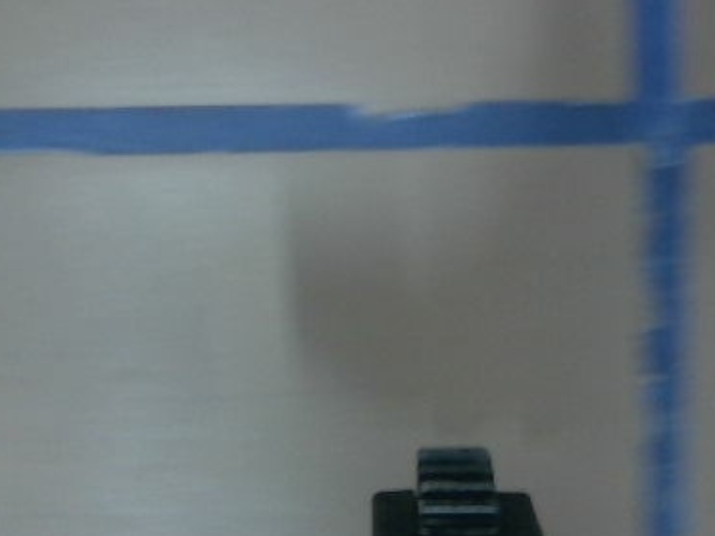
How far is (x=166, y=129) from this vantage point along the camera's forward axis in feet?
0.622

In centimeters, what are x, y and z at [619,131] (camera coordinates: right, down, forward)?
(5.6, -2.9, 18.8)

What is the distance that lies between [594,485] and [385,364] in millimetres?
58

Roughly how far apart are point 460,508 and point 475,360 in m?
0.059

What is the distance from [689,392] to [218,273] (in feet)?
0.363

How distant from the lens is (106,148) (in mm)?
191

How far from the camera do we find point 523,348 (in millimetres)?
202

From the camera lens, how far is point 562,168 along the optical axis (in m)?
0.190

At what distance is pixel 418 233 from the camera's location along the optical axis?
7.68 inches

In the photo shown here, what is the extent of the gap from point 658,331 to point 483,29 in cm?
7.8

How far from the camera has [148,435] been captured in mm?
210

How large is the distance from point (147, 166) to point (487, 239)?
0.247 feet

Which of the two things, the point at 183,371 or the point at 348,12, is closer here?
the point at 348,12

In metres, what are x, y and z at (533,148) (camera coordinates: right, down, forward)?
(0.038, -0.026, 0.189)

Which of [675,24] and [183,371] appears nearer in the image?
[675,24]

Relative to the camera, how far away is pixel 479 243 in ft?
0.641

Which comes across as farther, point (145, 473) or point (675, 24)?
point (145, 473)

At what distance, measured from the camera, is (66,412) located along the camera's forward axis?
208mm

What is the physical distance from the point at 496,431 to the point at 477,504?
61 millimetres

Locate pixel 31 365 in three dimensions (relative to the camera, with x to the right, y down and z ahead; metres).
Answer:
(-0.074, 0.022, 0.205)

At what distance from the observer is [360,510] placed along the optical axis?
21.4cm
